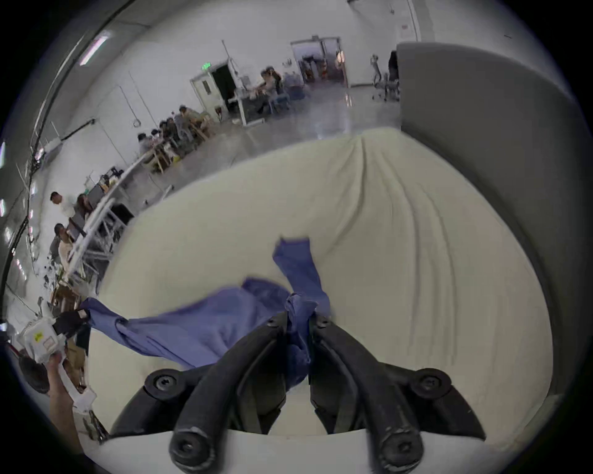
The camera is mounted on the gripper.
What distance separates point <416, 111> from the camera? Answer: 55.3 cm.
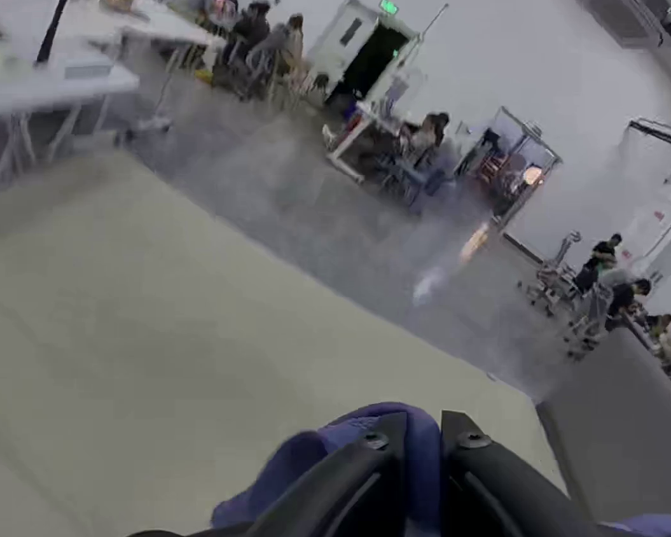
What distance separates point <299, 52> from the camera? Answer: 456.5 cm.
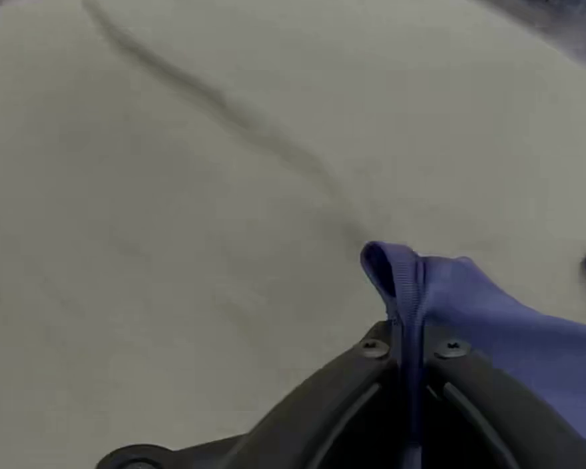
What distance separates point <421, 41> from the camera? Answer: 65.3 cm.
